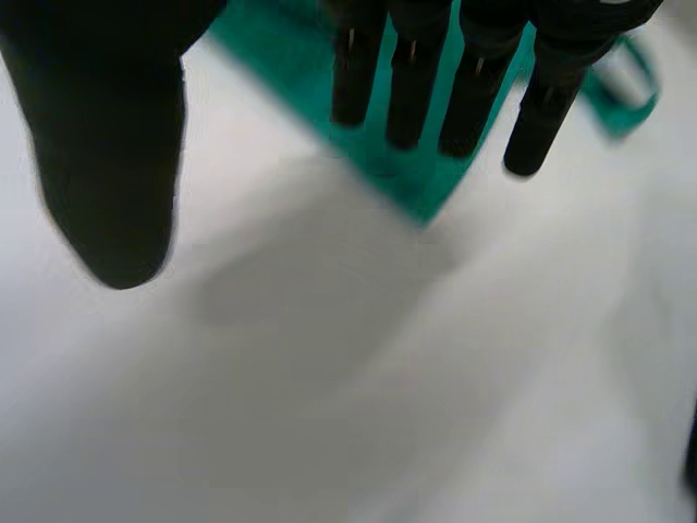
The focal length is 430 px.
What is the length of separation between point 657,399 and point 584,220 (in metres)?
0.109

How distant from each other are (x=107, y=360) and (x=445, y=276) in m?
0.153

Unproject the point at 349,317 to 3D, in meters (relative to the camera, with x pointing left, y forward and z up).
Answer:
(-0.002, 0.190, -0.026)

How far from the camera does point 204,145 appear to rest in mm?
197

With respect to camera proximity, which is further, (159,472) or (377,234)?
(377,234)

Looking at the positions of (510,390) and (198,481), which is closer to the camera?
(198,481)

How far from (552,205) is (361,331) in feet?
0.508

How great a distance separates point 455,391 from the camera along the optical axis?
193 mm

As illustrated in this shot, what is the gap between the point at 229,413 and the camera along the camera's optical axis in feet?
0.535

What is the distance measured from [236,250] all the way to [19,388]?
3.62 inches

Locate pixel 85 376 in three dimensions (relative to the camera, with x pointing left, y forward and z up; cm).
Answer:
(9.5, 15.6, -4.3)

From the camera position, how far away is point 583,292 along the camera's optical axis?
0.244 meters

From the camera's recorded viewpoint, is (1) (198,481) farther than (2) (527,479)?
No

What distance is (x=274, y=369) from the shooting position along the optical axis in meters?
0.173

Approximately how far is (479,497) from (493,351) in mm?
64

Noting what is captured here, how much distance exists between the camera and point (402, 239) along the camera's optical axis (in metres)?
0.214

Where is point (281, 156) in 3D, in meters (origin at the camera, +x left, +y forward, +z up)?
(0.030, 0.207, 0.049)

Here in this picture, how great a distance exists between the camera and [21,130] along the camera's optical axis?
175mm

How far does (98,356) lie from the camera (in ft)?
0.521

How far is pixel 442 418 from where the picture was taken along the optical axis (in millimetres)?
186

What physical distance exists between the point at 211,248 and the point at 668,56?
527 millimetres
